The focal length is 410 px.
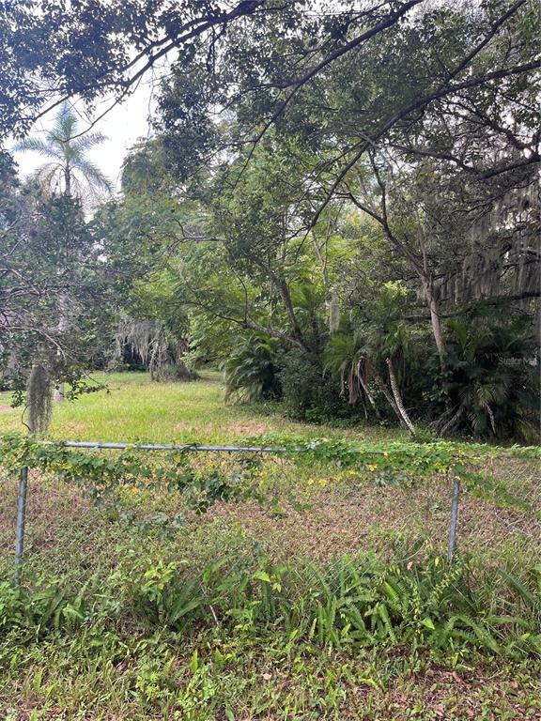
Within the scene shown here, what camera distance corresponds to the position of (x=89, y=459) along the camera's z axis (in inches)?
80.7

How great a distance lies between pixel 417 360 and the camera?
6383mm

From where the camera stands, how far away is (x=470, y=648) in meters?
1.87

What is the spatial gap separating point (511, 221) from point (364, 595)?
15.3ft

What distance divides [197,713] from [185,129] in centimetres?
405

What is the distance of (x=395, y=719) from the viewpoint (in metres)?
1.54

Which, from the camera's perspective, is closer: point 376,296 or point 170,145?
point 170,145

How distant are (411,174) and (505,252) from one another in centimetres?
154

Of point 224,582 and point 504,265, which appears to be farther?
point 504,265

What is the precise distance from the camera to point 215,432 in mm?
5934

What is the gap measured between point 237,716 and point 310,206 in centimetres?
493

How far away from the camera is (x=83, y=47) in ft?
9.20

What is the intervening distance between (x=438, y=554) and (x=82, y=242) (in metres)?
3.61

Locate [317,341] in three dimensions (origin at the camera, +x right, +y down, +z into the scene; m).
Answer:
(0.92, -0.37, 7.99)

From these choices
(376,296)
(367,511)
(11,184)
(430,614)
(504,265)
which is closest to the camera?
(430,614)

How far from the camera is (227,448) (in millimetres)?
2033

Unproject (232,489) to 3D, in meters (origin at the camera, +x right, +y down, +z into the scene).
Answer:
(-0.19, 0.64, 2.04)

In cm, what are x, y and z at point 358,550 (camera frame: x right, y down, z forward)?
(49, 105, 227)

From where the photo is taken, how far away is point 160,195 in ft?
16.0

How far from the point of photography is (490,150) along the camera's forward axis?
471 cm

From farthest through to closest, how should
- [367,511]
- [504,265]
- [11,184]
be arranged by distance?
[504,265]
[11,184]
[367,511]

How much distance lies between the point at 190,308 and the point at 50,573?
5.61 meters

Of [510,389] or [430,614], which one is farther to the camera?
[510,389]
